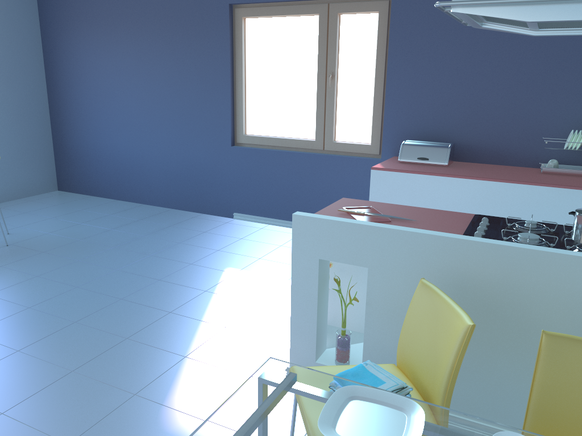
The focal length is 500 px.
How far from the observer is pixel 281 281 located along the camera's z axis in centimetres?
347

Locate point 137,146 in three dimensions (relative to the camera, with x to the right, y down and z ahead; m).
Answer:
(-1.62, -0.76, 5.33)

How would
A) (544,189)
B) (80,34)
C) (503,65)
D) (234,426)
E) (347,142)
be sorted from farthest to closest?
1. (80,34)
2. (347,142)
3. (503,65)
4. (544,189)
5. (234,426)

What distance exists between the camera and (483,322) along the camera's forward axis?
187 centimetres

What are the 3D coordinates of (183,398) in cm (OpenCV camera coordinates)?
(-47, 79, 220)

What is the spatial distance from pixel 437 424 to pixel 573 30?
1.70 meters

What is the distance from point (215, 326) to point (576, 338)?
1925 millimetres

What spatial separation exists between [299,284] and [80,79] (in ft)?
14.4

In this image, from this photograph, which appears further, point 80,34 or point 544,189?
point 80,34

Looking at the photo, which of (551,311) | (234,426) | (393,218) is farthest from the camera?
(393,218)

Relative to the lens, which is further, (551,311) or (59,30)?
(59,30)

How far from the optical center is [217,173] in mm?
4941

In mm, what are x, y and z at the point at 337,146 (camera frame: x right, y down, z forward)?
(401, -618, 4364)

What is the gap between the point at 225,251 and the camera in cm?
406

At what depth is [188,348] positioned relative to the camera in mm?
2595

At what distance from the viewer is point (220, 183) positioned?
4.96 m

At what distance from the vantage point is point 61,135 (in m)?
5.81

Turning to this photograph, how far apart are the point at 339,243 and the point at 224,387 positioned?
855mm

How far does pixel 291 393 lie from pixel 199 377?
1200mm

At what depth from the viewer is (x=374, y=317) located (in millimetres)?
2072

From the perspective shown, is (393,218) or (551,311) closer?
(551,311)

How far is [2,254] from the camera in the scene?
3.91 meters

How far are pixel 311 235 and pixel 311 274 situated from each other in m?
0.18
